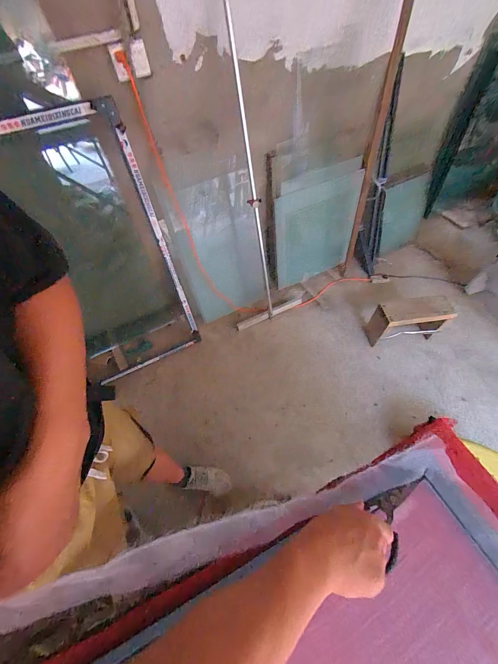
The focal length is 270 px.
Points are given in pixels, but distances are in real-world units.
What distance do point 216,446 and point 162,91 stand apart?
1.55 metres

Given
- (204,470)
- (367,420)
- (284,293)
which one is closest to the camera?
(204,470)

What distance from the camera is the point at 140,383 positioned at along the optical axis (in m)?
1.53

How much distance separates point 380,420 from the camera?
4.502 ft

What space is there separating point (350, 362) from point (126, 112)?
1.55m

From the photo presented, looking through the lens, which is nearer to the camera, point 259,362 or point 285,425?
point 285,425

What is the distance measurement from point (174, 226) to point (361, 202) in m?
1.17

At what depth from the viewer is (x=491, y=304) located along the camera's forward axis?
1709mm

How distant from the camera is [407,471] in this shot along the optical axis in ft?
1.62

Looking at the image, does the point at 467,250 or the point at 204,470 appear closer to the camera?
the point at 204,470

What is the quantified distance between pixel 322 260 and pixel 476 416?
1510 mm

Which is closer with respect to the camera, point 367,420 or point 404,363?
point 367,420

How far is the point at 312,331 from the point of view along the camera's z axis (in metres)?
1.68

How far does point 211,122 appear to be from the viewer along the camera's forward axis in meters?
1.15

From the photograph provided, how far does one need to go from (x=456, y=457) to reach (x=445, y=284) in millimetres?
1693

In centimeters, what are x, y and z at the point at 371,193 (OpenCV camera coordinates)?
(74.4, -84.0, 169.1)

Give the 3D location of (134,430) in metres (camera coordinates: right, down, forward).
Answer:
(-0.332, 0.288, 0.767)

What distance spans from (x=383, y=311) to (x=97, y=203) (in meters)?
2.18

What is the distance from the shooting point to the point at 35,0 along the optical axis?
885mm

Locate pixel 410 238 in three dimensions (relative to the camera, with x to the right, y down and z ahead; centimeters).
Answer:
(117.3, -67.5, 201.7)

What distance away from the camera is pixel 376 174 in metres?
1.63

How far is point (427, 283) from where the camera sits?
1.86 metres

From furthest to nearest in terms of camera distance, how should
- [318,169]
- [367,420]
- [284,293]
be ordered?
[284,293] → [318,169] → [367,420]
